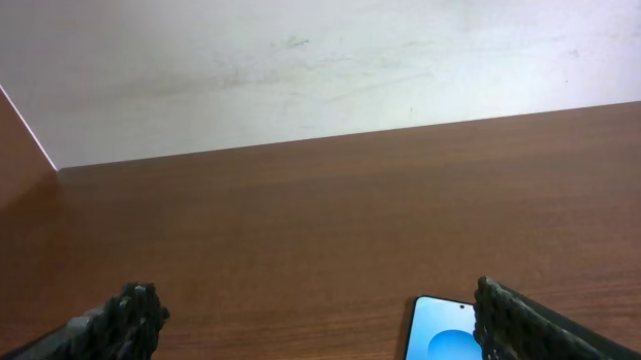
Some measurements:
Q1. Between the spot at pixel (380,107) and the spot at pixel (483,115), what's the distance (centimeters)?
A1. 18.8 centimetres

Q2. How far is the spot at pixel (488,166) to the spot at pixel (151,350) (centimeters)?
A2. 47.8 centimetres

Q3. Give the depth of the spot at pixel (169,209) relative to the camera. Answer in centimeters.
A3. 47.6 centimetres

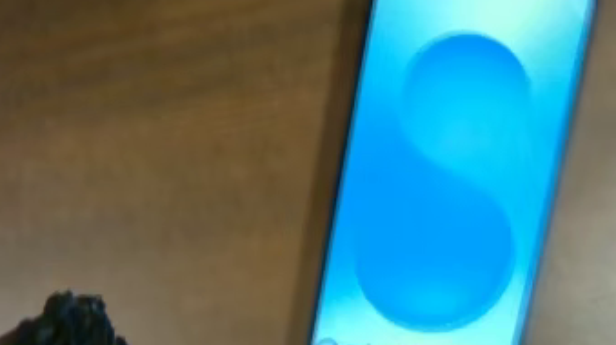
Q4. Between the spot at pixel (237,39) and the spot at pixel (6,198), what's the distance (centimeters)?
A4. 9.4 centimetres

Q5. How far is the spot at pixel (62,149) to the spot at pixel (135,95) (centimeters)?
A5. 3.0 centimetres

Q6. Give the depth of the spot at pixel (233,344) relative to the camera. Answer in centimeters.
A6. 22.4 centimetres

